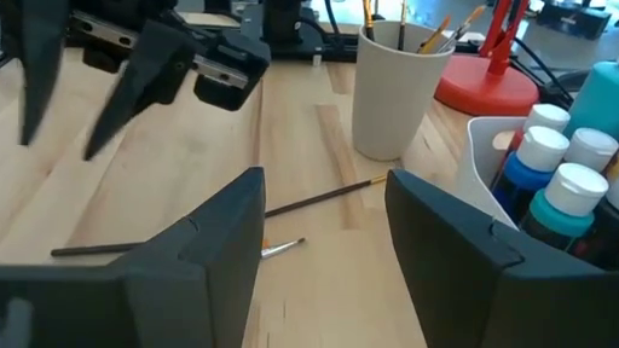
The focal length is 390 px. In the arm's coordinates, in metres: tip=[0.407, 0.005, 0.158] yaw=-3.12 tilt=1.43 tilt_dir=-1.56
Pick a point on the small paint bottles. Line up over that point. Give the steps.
Small paint bottles: at (589, 197)
Going straight down, the gripper lands: below the image
Offset right in the image ≈ 0.167 m
Offset up in the image ≈ 0.094 m
Image right, in the arm's axes = (cos(yaw), sin(yaw)) = (cos(-3.12), sin(-3.12)) = (-1.000, -0.022)
Image up, in the arm's axes = (-sin(yaw), cos(yaw)) = (0.022, -1.000)
Move = offset right * image right + offset up * image up = 0.167 * (-1.000, -0.022) + 0.094 * (0.022, -1.000) = (-0.165, -0.098) m
New position = tip + move = (0.407, 0.005) + (-0.165, -0.098) = (0.242, -0.093) m
Distance to move = sqrt((-0.165)^2 + (-0.098)^2) = 0.192 m
Already lined up (within 0.02 m)? 0.192 >= 0.02, so no
